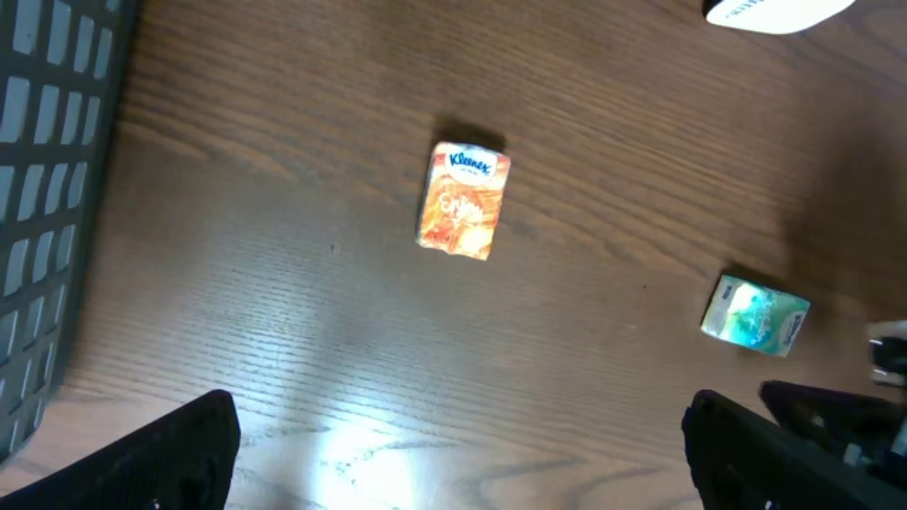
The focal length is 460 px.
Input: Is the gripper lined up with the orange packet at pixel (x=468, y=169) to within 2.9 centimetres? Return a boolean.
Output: true
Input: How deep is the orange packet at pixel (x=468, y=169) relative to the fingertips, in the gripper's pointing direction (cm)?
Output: 23.4 centimetres more.
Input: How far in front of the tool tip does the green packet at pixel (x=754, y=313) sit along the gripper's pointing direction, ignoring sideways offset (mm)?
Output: I'd say 252 millimetres.
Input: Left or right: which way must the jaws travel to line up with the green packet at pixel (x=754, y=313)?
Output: Looks like right.
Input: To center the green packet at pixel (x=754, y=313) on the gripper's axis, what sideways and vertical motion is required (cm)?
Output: Move 24.9 centimetres to the right and 13.9 centimetres down.
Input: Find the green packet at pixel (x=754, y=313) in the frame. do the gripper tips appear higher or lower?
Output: The gripper tips are lower in the frame.
